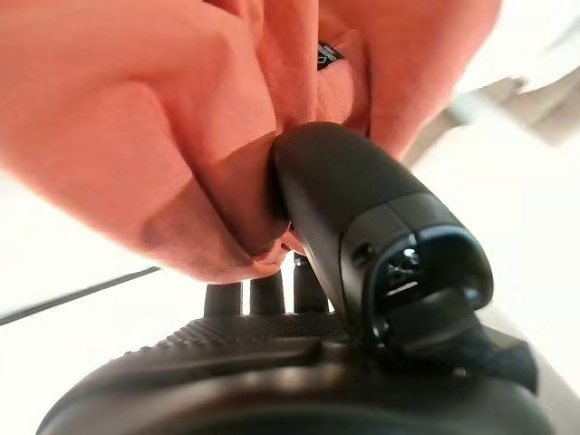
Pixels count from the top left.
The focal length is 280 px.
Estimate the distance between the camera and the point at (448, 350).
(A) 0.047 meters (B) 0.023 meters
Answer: A
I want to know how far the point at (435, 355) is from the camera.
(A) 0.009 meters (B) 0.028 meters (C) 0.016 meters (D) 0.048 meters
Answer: D
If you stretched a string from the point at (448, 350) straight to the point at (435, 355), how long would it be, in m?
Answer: 0.002 meters.
